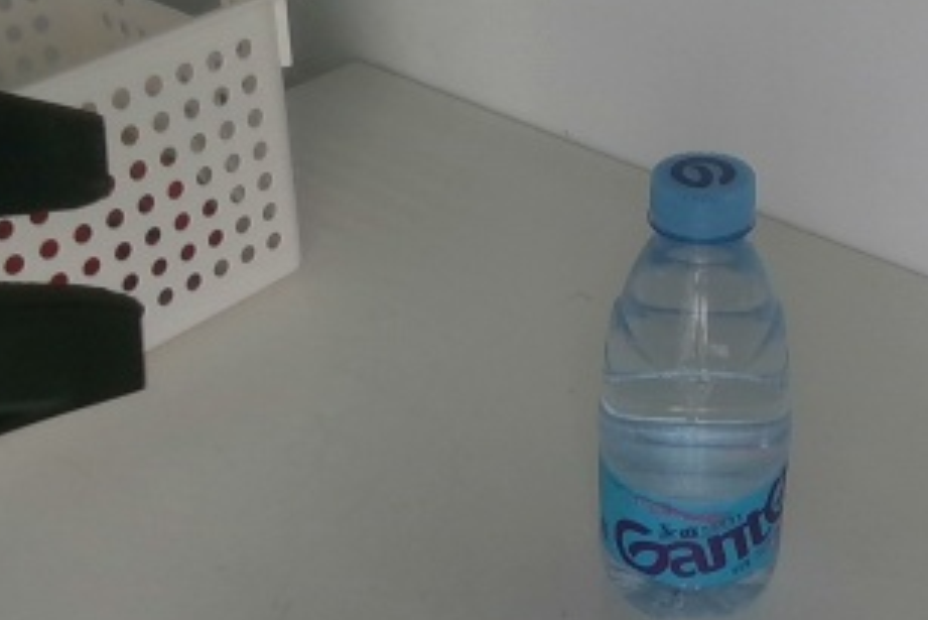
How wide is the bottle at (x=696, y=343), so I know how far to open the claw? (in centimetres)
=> About 5.9 cm.
